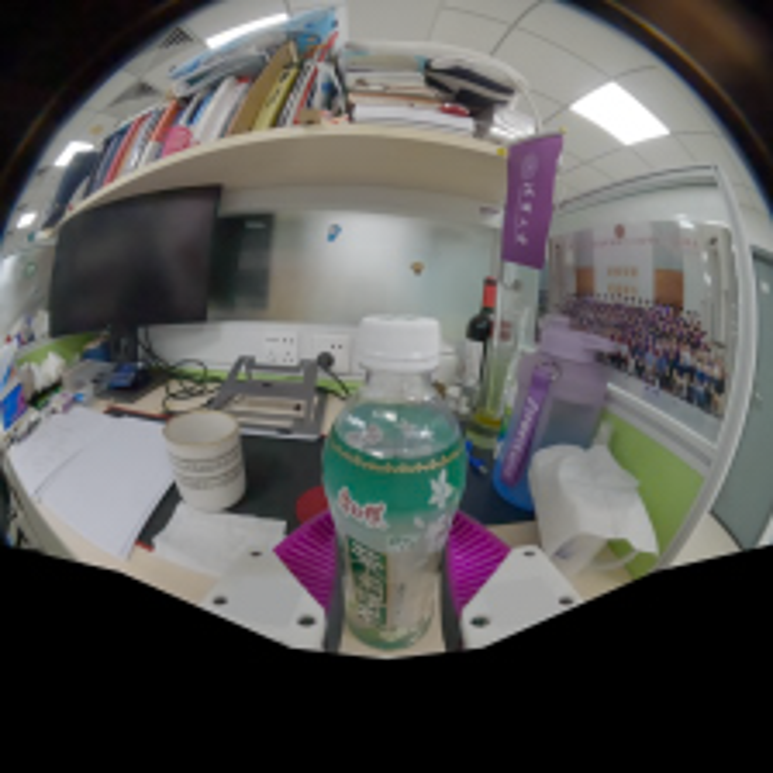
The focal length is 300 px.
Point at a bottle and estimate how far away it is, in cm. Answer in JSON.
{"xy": [391, 460], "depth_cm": 8.7}
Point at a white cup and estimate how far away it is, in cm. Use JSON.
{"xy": [205, 446], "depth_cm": 23.5}
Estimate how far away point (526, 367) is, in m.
0.301
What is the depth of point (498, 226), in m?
0.583
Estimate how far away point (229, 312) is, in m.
0.630
